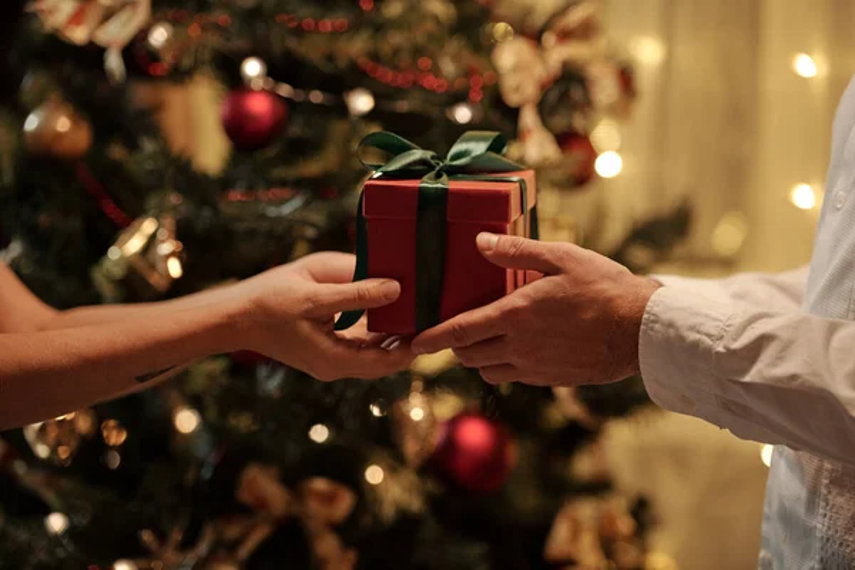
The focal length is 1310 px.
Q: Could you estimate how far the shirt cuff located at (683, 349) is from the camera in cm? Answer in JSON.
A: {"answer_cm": 86.5}
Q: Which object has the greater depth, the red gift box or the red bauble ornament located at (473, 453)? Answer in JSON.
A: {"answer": "red bauble ornament"}
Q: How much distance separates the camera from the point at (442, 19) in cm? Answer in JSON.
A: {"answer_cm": 129.2}
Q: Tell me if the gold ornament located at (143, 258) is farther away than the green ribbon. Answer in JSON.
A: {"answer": true}
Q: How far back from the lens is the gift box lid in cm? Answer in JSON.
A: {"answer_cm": 92.4}
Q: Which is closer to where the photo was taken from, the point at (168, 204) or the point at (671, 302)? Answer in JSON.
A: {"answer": "point at (671, 302)"}
